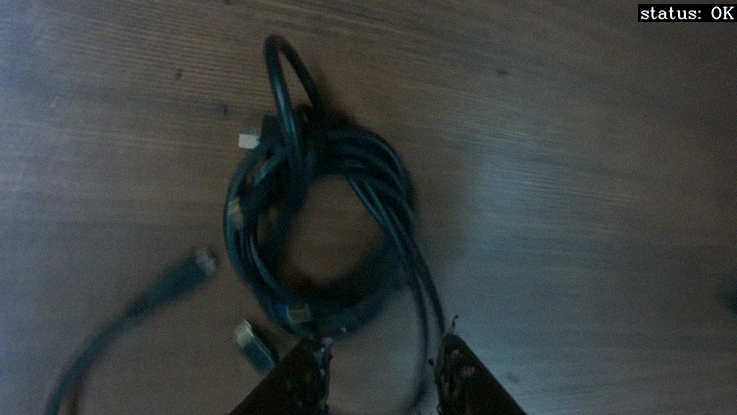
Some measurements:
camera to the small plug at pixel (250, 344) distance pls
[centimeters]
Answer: 24.6
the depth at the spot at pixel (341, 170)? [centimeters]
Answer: 23.7
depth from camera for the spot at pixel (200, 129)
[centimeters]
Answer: 21.3
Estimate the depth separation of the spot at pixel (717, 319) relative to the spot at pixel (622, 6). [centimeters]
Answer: 11.8
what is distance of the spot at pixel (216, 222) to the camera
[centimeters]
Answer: 22.5
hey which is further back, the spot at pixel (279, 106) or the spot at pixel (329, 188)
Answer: spot at pixel (329, 188)
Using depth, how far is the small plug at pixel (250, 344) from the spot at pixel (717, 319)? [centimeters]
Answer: 42.7
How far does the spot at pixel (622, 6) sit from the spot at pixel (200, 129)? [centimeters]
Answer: 27.9
